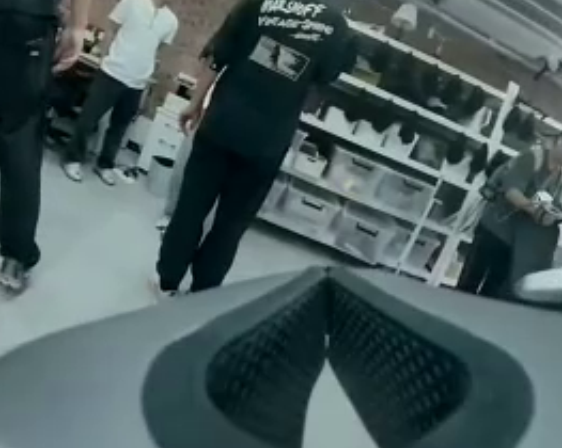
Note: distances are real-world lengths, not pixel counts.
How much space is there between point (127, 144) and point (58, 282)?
216.0 cm

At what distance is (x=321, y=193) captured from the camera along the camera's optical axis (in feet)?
8.723

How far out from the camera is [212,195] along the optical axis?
51.58 inches

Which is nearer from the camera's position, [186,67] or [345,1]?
[345,1]

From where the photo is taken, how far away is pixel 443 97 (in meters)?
2.266

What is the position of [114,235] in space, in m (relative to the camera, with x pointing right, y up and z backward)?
(-0.937, -0.105, -1.810)

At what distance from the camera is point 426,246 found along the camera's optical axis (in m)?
2.646

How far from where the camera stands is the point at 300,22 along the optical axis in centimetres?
101.4

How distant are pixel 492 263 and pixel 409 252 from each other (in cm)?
93.2

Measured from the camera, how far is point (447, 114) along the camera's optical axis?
238.0cm

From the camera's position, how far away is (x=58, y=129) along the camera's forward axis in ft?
7.349

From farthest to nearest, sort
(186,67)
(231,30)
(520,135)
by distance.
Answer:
(186,67) > (520,135) > (231,30)

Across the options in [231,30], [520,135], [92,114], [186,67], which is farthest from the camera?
[186,67]

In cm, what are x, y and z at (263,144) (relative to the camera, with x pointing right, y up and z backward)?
(-6.8, 29.6, -119.4)

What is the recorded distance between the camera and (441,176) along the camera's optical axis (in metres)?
2.479

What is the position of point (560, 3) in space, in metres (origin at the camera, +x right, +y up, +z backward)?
(2.459, 1.720, -1.712)

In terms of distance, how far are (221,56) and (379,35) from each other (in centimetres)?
164.7

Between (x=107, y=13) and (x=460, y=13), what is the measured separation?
3773mm

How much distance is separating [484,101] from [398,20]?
3.339ft

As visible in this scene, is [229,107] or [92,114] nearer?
[229,107]

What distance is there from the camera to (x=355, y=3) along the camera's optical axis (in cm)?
258.2

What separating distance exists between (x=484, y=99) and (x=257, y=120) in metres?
2.164

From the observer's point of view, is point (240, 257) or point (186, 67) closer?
point (240, 257)
